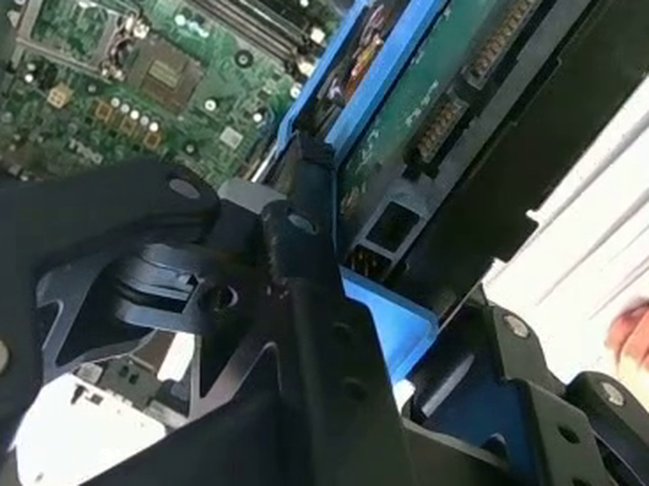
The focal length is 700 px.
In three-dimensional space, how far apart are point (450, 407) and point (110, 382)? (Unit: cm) Measured in 3D, the distance from point (450, 407) to point (110, 382) is 31.7 cm.
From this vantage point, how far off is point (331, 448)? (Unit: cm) The camera is separated from point (331, 448) by 7.4 cm.
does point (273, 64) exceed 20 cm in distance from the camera yes
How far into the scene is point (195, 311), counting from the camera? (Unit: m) From the viewpoint of this photo, point (195, 311) is 0.111 m away.
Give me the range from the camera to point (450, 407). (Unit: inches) From the lens, point (450, 407) is about 4.8 in away.
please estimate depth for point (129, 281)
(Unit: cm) In camera coordinates, point (129, 281) has a depth of 10.7 cm.
